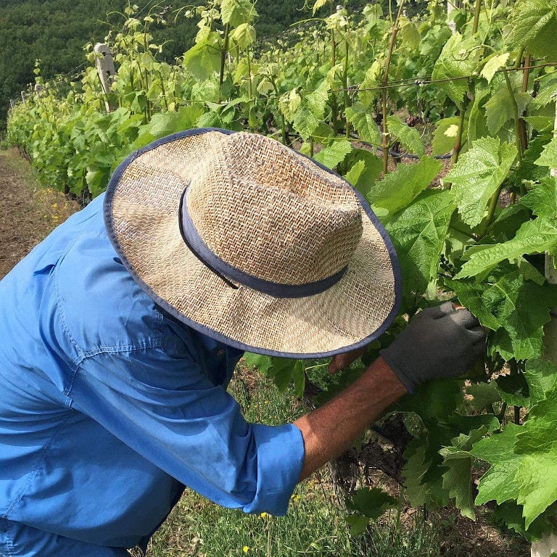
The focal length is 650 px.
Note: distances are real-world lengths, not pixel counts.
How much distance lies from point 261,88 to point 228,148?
150cm

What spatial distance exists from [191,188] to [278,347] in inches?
16.1

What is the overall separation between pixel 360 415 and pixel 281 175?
0.65m

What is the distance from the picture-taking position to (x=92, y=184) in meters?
4.90

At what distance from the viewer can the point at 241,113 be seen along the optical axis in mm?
3182

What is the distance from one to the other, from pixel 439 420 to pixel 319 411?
1.15ft

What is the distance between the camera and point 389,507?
97.7 inches

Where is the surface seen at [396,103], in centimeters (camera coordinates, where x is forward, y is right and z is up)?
(600, 108, 161)

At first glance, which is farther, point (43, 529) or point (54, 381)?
point (43, 529)

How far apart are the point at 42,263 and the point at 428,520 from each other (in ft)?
6.43

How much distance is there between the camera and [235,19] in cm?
280

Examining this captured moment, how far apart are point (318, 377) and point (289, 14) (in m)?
9.75

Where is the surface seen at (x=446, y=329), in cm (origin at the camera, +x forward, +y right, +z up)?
(156, 40, -12)

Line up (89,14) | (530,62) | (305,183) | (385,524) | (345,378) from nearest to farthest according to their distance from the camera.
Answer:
(305,183) → (530,62) → (345,378) → (385,524) → (89,14)

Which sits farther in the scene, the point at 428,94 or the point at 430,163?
the point at 428,94

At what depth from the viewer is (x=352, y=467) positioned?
107 inches

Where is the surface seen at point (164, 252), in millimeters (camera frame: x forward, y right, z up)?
(1508, -261, 61)

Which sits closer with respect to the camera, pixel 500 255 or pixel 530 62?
pixel 500 255

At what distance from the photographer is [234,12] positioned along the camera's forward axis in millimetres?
2775

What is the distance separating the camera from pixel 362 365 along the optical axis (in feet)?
7.93

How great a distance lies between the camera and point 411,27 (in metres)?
2.22

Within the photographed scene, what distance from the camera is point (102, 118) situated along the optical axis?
5203 mm

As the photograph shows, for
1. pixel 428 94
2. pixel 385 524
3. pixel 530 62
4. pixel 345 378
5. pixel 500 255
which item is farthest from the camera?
pixel 428 94
